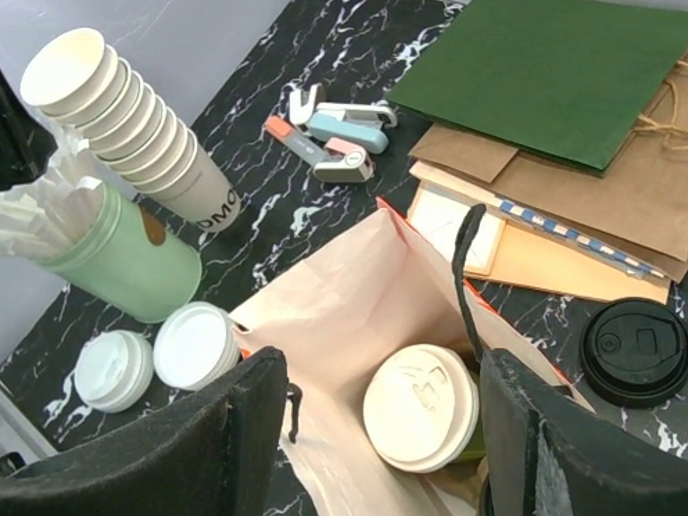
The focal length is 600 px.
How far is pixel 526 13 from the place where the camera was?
67.0 centimetres

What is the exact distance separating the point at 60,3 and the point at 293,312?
570mm

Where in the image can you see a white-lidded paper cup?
(420, 408)

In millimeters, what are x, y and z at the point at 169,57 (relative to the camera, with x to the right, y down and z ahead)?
(-229, -267, 846)

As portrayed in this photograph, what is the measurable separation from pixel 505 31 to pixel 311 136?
25.7cm

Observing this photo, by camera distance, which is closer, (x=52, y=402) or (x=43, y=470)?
(x=43, y=470)

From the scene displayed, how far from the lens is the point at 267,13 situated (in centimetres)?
90.8

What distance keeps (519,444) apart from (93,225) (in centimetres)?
57.0

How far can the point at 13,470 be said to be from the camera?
694 mm

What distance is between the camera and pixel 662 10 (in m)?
0.588

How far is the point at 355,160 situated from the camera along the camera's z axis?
2.227 ft

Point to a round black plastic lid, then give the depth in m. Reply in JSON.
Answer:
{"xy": [637, 353], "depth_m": 0.450}

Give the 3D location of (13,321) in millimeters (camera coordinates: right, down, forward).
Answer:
(-421, 83, 816)

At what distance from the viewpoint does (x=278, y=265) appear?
0.689 m

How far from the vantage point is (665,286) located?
0.496m

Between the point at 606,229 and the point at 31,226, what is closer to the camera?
the point at 606,229

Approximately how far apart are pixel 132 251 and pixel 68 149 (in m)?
0.122

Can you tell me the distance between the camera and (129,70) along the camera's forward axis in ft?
1.928

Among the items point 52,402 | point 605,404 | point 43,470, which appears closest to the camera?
point 43,470
